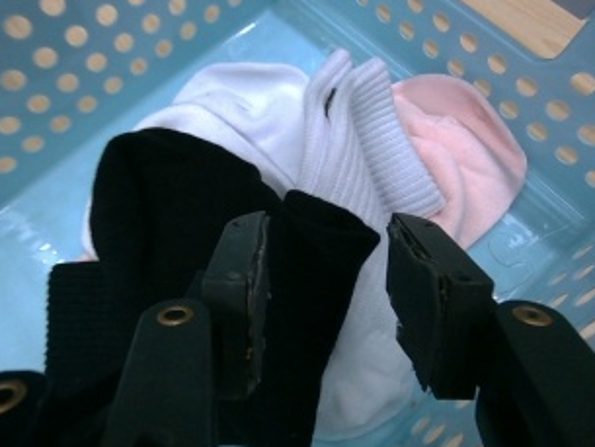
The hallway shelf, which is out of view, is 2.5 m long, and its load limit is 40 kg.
Which one is more in the foreground, the spot at pixel (365, 325) or the basket at (26, 75)? Answer: the spot at pixel (365, 325)
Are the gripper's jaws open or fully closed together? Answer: The gripper's jaws are open, with a gap between them.
Work out how far the spot at pixel (414, 399) is from the basket at (26, 75). Roughly is fine. Answer: around 197 millimetres
Need the camera-distance difference: the spot at pixel (377, 55) minus the white sock at (367, 123). Roughly is fine. Answer: around 49 millimetres
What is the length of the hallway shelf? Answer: The hallway shelf is 2.5 m long.
Checking: how far is the spot at (162, 211) from my camera right now? Roughly is fine. Answer: around 172 millimetres
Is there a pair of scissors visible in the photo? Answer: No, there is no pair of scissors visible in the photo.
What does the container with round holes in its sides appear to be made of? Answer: The container appears to be made of plastic.
